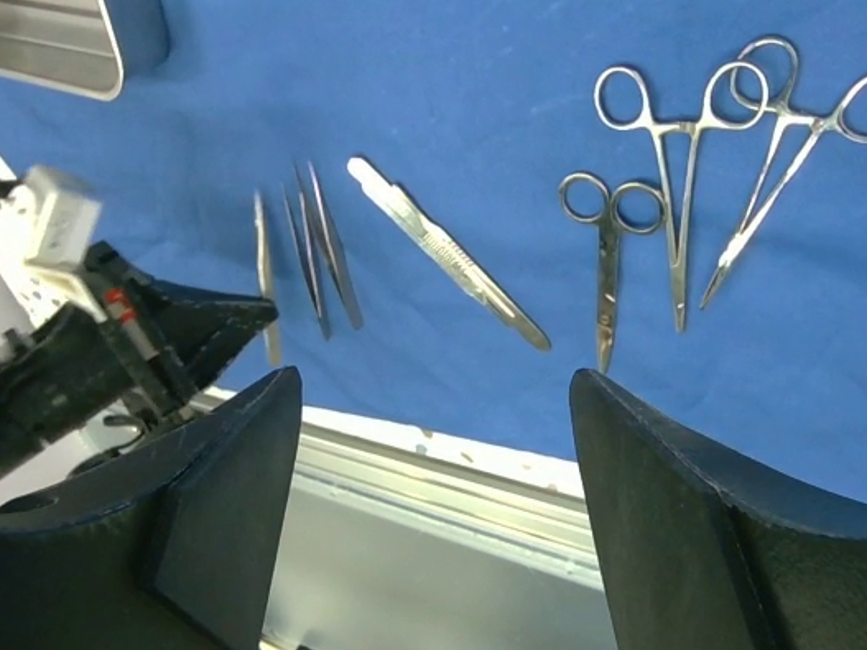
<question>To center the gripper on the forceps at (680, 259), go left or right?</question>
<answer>right</answer>
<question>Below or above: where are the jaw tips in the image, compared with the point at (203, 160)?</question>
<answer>below</answer>
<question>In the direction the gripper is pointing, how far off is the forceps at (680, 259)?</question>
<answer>0.133m</answer>
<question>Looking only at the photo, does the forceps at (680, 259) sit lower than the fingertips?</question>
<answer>no</answer>
